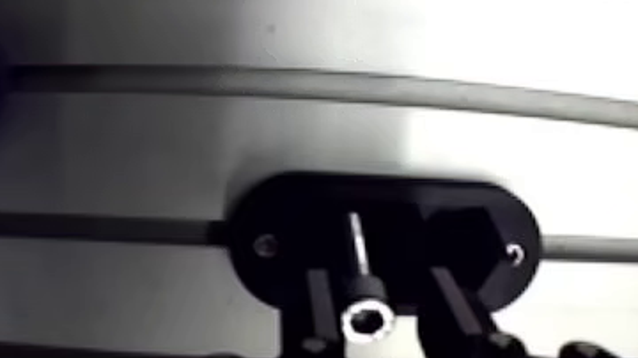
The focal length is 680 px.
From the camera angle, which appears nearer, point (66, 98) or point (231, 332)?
point (66, 98)

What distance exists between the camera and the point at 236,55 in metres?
0.21

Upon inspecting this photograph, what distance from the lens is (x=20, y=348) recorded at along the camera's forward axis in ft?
0.76

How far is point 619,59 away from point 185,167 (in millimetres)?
154

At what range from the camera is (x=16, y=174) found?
212mm

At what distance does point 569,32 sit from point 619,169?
0.05m

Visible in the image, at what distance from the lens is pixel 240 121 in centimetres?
21.5

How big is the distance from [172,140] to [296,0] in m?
0.06

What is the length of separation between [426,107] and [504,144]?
30mm

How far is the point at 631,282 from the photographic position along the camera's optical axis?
0.24 metres

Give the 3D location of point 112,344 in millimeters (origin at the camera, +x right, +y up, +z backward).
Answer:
(-72, -58, -227)

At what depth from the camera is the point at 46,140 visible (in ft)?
0.69

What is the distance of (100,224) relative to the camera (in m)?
0.23

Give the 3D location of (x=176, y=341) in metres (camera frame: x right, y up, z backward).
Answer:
(-0.049, -0.056, -0.229)

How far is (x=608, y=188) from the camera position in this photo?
230mm

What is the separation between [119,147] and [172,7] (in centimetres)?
4.8

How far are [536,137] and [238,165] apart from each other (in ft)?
0.33

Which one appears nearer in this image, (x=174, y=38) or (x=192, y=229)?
(x=174, y=38)

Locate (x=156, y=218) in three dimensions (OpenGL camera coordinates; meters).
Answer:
(-0.054, -0.013, -0.221)

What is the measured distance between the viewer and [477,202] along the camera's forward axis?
0.22m
